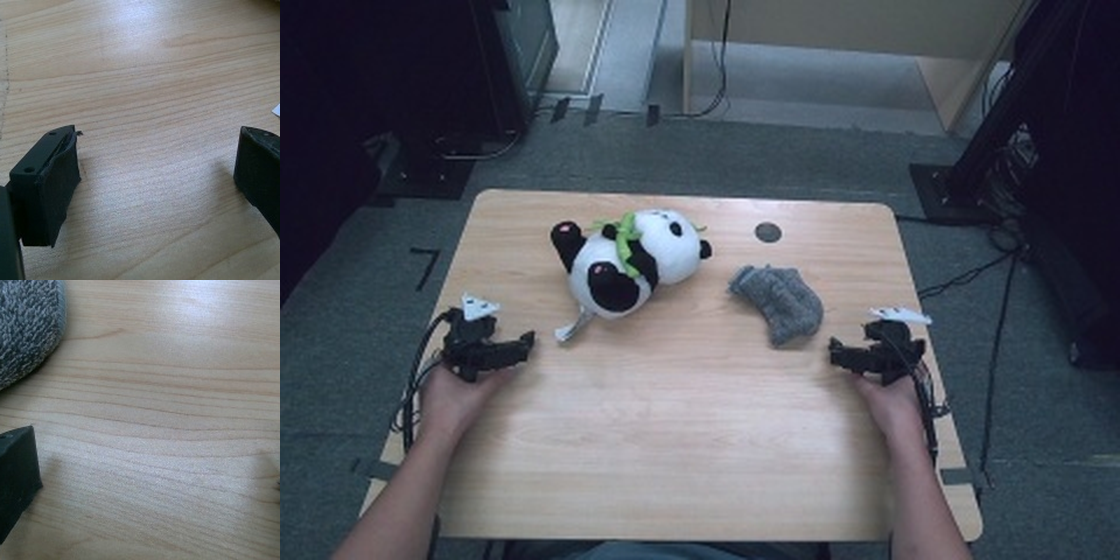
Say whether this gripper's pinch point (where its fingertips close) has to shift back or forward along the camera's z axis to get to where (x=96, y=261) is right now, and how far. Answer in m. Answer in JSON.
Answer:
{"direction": "back", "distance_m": 0.020}

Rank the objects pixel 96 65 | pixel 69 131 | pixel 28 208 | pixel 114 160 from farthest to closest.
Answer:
pixel 96 65 → pixel 114 160 → pixel 69 131 → pixel 28 208

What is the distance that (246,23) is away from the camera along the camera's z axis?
148 millimetres

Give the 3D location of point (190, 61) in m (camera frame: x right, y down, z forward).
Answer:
(0.027, -0.042, 0.134)

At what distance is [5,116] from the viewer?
0.383ft

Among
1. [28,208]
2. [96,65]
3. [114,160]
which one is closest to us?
[28,208]

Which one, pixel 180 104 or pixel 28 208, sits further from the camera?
pixel 180 104

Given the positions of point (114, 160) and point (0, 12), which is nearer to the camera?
point (114, 160)

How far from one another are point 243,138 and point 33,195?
68 millimetres

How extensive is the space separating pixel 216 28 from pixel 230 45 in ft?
0.05

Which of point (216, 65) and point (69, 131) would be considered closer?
point (69, 131)

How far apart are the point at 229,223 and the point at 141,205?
0.114 feet

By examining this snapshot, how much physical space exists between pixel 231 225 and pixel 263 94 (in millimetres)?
67

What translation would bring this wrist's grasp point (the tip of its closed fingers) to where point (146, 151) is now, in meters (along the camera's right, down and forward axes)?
(-0.003, 0.003, 0.000)

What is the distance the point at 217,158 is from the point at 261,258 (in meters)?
0.04

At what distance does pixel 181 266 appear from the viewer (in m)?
0.09

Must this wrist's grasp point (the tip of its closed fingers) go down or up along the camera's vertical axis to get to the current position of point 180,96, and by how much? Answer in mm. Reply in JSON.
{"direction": "up", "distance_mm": 23}

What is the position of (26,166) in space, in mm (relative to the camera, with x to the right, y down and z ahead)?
(-30, 7, 67)

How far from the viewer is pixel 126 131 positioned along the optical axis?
0.378 ft

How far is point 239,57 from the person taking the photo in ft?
0.45

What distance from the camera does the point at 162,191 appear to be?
10.4 cm

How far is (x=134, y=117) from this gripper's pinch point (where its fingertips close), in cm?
1.7

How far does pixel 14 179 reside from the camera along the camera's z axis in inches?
2.51

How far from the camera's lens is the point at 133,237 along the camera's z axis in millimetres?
96

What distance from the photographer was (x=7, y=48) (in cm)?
13.5

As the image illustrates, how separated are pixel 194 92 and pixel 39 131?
0.08 metres

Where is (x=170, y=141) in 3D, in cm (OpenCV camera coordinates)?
(1.4, 0.1, 11.4)
